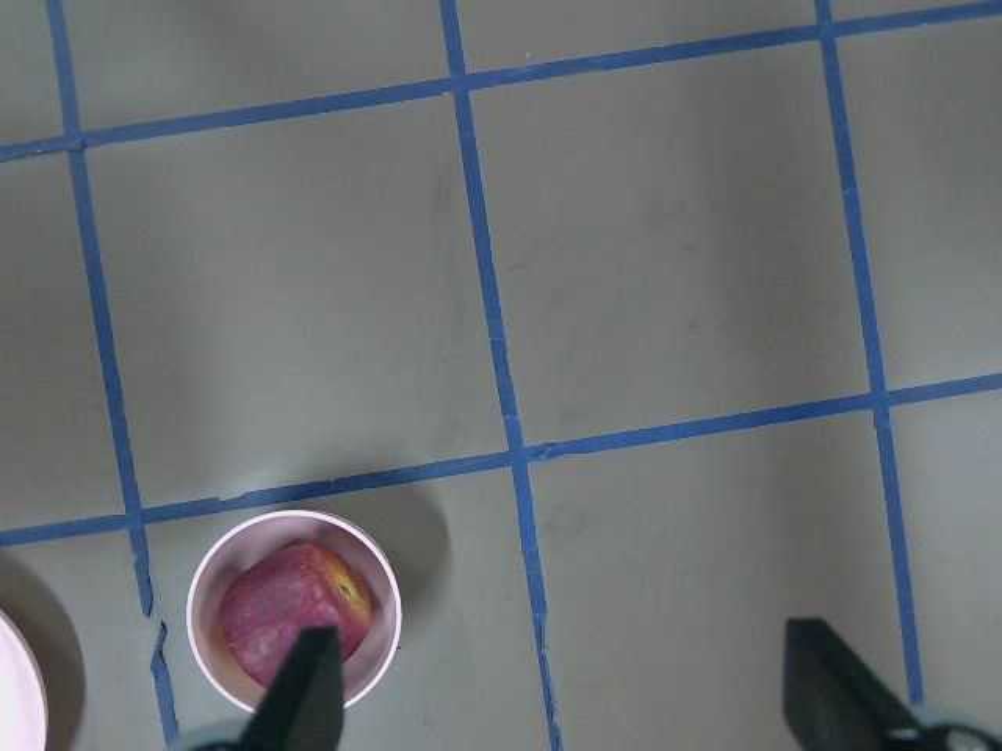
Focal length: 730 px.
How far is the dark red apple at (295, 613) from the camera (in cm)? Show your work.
Physical size: about 8.4 cm
Edges: (228, 647), (361, 581)
Size in pixels = sqrt((361 - 228)^2 + (647 - 581)^2) = 148 px
Distance = focal length * physical size / size in pixels = 730 * 8.4 / 148 = 41.4 cm
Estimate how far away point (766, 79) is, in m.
0.458
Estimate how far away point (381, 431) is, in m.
0.459
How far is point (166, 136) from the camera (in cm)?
45.0
